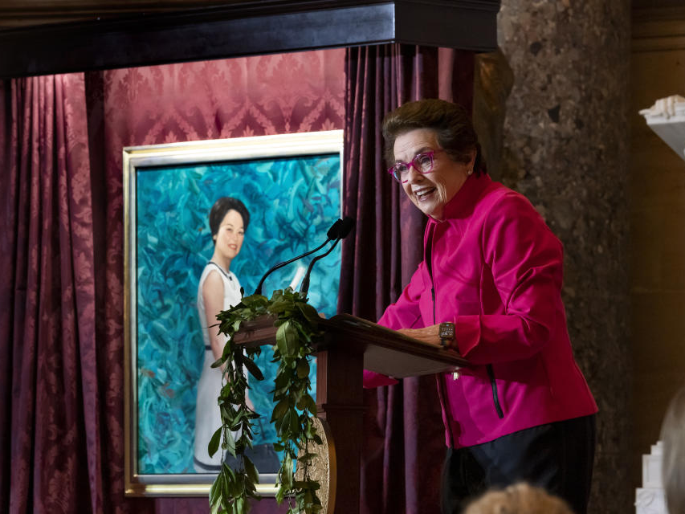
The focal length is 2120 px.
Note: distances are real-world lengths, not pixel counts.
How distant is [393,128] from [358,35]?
3213mm

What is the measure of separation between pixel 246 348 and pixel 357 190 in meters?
3.76

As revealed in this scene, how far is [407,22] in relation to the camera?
8.59 m

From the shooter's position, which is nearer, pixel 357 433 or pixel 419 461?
pixel 357 433

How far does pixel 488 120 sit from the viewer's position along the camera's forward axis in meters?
9.47

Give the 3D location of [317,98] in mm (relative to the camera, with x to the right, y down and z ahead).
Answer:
(-112, -716, 9587)

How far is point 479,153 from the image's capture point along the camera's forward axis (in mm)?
5607

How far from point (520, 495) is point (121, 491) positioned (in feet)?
25.1

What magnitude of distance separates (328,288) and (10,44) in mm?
1915

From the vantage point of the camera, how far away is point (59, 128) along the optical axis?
9868mm

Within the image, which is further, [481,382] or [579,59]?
[579,59]

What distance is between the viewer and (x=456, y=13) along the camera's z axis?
28.4ft

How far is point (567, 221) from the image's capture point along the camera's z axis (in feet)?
31.9

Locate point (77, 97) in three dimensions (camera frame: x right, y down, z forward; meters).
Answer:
(-1.24, -0.75, 9.97)

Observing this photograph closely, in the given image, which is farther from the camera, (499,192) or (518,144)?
(518,144)

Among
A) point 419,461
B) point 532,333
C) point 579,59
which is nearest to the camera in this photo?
point 532,333

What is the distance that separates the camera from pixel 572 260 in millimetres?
9767

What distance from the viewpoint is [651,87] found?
1118 cm

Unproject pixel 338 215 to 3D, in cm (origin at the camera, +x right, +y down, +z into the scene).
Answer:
(-2, -18, 941)

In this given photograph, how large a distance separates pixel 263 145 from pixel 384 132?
152 inches

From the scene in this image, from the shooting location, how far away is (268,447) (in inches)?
369

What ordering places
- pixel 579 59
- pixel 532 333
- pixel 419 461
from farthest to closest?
1. pixel 579 59
2. pixel 419 461
3. pixel 532 333

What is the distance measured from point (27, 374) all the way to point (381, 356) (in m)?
4.92
